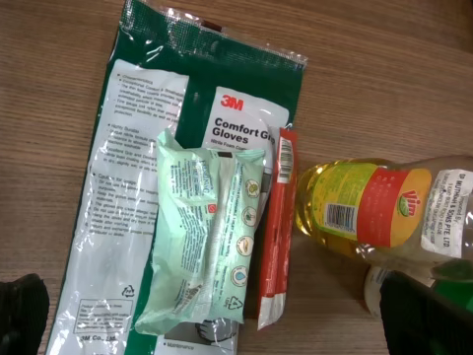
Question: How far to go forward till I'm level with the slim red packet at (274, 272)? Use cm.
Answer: Close to 10.7cm.

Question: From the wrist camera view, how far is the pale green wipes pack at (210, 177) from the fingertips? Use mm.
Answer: approx 105mm

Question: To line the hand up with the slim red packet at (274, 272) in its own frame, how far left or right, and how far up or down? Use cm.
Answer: You'd move 4.3cm right and 9.0cm down.

